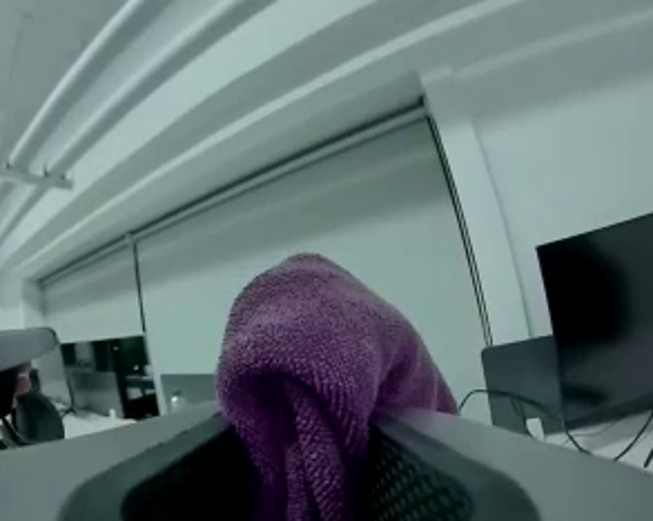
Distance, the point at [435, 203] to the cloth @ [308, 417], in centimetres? 109.8 centimetres
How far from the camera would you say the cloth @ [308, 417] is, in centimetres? 7.9 centimetres
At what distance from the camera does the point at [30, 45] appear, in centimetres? 163.2 centimetres
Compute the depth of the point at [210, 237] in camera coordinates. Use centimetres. 153.3 centimetres
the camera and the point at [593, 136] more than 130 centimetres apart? No
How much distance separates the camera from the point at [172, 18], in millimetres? 1371 millimetres
